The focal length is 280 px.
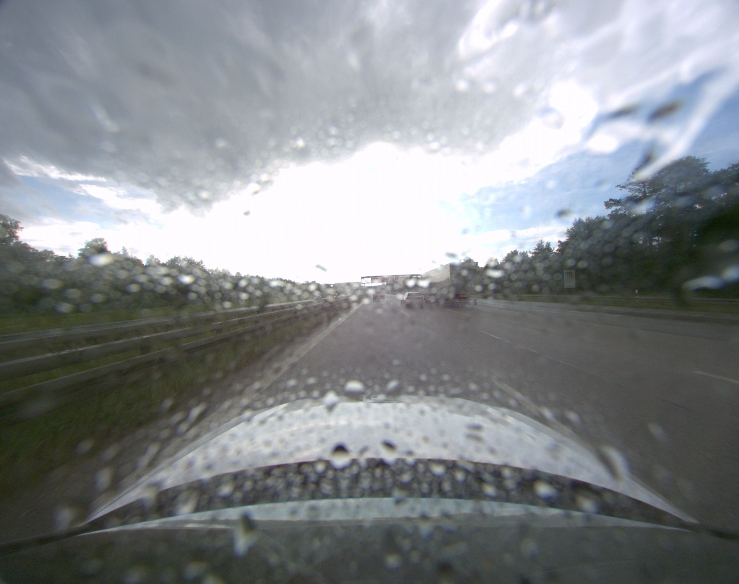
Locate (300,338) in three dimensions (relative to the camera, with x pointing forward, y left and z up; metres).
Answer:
(9.53, 2.55, -1.64)

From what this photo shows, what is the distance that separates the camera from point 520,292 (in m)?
60.2

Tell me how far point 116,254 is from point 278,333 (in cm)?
6716

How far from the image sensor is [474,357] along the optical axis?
6.25 m

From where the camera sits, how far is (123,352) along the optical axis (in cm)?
382

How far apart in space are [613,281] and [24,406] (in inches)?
2063

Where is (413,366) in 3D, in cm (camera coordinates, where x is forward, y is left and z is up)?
(567, -80, -154)

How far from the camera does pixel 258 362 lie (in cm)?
622

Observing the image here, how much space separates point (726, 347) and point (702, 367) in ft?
10.5

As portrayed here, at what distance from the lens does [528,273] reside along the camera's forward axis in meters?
64.6

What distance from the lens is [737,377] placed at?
4.67 meters

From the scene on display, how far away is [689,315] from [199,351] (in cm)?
2278

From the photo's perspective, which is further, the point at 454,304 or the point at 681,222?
the point at 681,222

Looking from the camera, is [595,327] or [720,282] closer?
[595,327]

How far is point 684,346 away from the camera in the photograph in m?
7.17

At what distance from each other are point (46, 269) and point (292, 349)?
91.2 metres

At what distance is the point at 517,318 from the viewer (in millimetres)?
14491

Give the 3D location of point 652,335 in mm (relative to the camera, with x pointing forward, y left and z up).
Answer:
(8798, -8828, -1423)

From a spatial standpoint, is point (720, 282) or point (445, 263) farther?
point (720, 282)

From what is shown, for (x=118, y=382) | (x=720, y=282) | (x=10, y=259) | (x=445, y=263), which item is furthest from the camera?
(x=10, y=259)

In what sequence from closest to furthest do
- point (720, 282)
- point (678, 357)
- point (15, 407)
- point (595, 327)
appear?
point (15, 407), point (678, 357), point (595, 327), point (720, 282)

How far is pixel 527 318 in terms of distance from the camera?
14.9 metres

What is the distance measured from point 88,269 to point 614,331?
72.6 m
